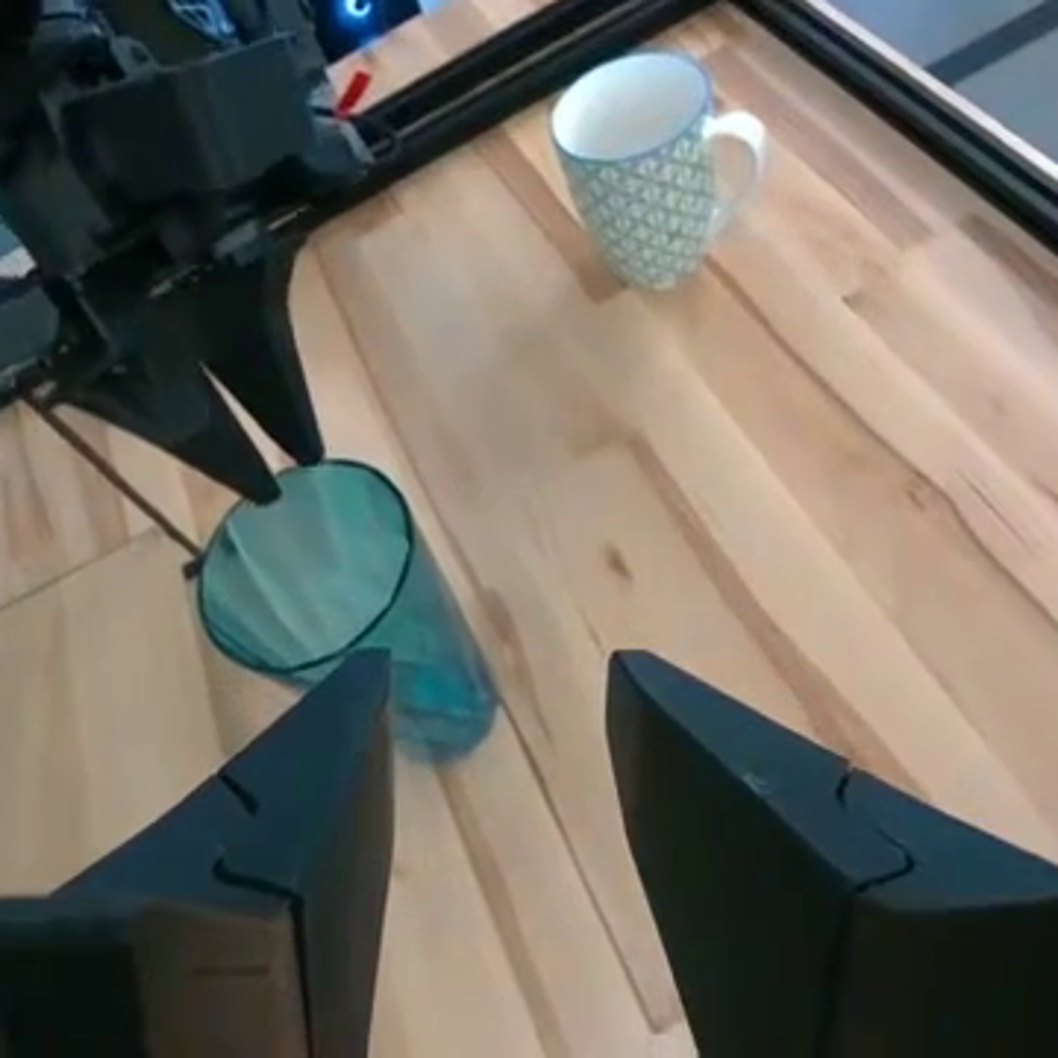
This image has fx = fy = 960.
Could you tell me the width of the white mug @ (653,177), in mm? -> It's about 120 mm across.
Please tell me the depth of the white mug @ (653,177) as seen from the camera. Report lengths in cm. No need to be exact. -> The white mug @ (653,177) sits about 49 cm away.
